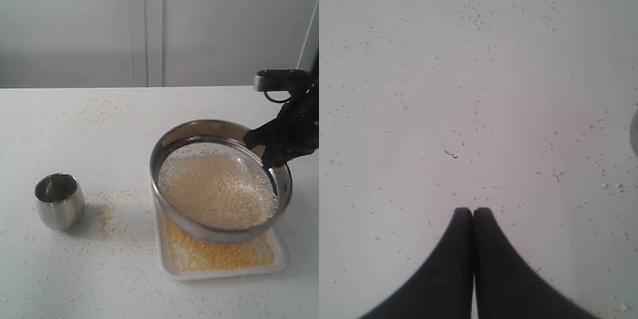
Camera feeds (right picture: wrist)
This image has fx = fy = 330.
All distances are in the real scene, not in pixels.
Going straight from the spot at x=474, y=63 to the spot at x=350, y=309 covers 0.28 m.
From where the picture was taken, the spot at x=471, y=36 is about 0.38 m away.
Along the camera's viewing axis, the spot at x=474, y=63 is 0.37 m out.
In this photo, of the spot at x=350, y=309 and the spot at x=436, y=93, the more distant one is the spot at x=436, y=93.
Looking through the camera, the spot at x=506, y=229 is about 0.31 m away.
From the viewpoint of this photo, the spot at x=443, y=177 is 0.33 m away.
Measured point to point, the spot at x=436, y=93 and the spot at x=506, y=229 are 0.17 m apart.
